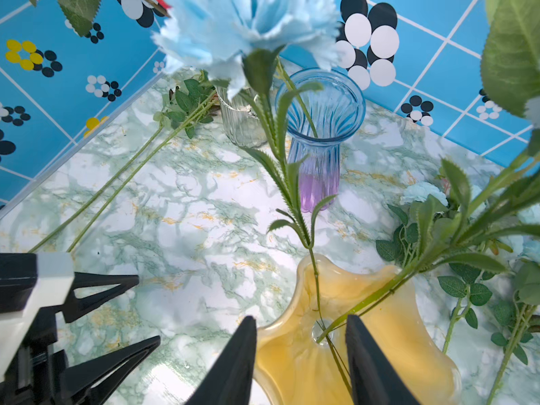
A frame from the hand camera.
Would moving the gripper 11cm in its pointing direction leave it still before the yellow vase @ column 414, row 317?

No

What left-right shift would put the TCP in line with the yellow vase @ column 414, row 317, in cm? A rough figure will do.

9 to the right

